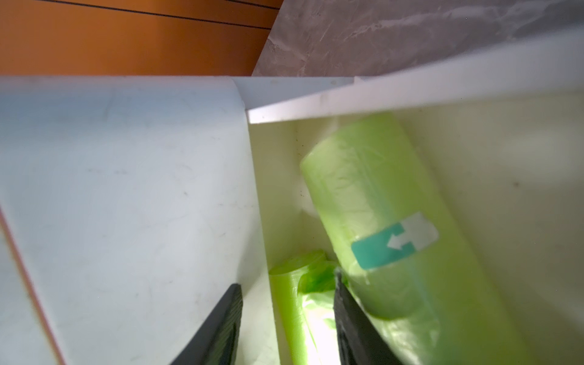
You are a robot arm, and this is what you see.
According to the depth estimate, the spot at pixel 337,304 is 8.8 centimeters from the camera.
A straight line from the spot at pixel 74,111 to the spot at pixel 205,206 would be 5.1 centimeters long.
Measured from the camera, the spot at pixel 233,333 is 8.3 centimeters away.
